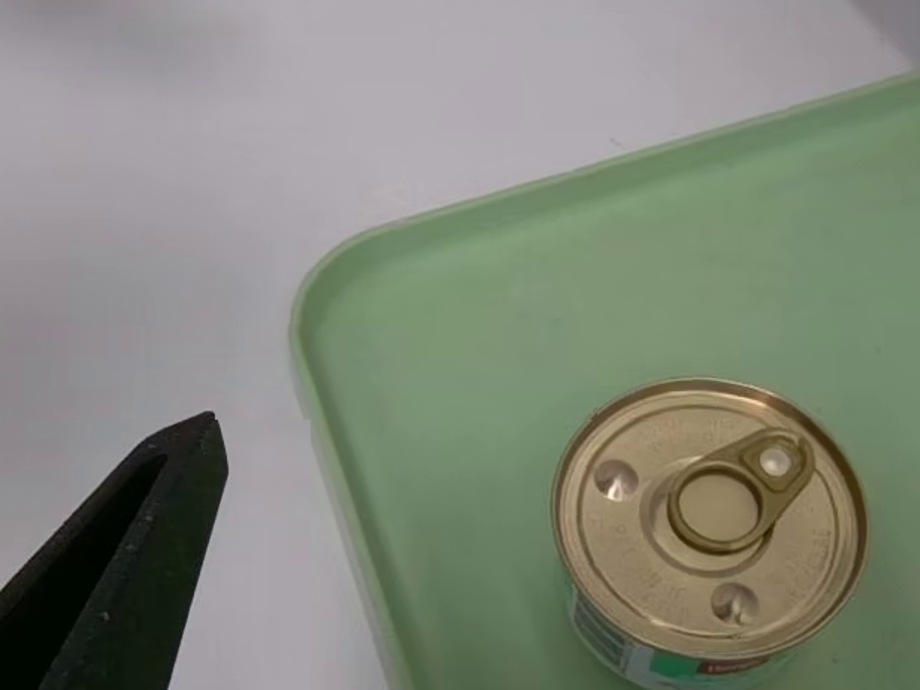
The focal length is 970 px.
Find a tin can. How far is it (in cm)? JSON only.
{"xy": [711, 504], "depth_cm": 20.7}
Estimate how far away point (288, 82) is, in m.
0.330
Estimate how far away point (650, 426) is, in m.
0.214
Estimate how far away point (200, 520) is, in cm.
10.9
